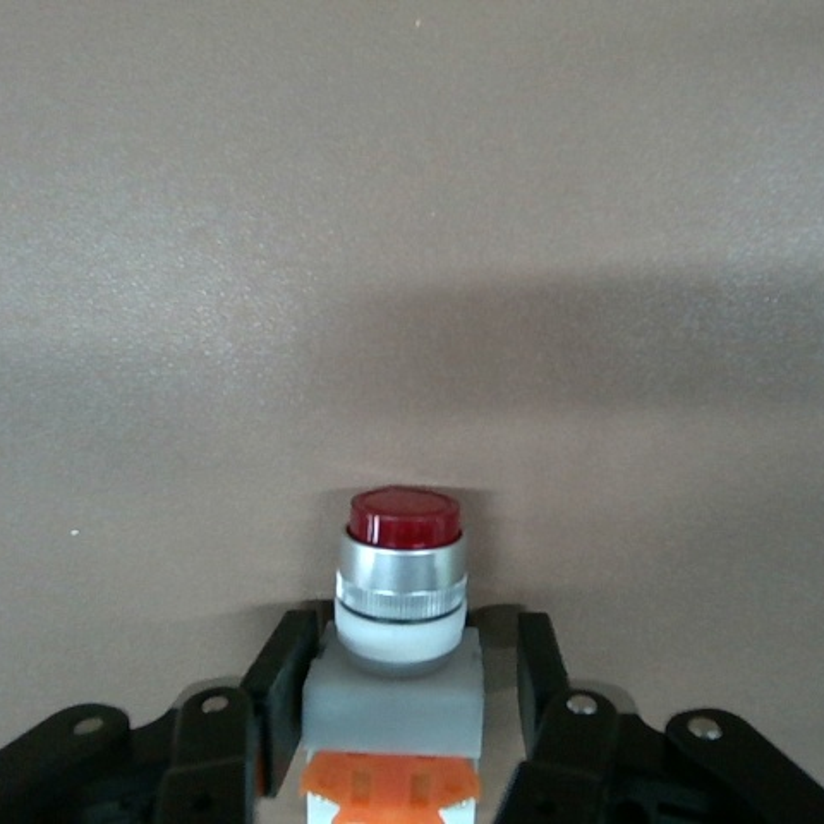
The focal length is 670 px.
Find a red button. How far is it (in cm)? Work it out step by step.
Position in the image: (392, 515)
Opposite edges: (351, 517), (459, 517)
Apparent size = 459 - 351 = 108 px
True size ≈ 2.2 cm
Depth = focal length · true size / apparent size = 670 · 2.2 / 108 = 13.6 cm
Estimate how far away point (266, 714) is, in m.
0.12
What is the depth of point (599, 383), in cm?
15.2
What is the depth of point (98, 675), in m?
0.16
